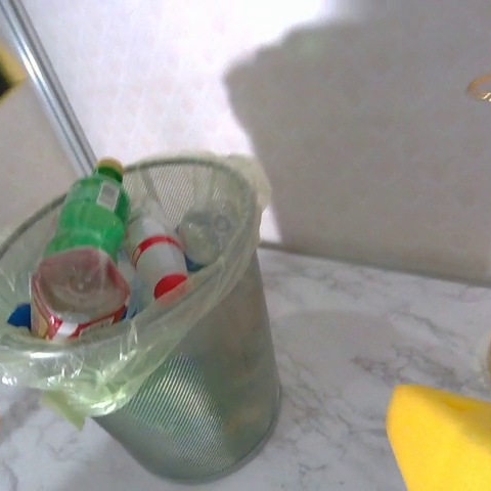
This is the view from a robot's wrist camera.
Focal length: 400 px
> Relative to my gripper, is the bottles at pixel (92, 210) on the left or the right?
left
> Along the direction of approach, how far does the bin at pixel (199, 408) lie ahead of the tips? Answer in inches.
7.3 in
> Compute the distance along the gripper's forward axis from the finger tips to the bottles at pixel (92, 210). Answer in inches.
10.2 in
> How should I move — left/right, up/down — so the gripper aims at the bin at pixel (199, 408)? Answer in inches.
right by 0.3 in, down by 7.6 in
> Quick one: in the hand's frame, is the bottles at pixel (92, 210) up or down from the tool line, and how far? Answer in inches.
down by 1.7 in
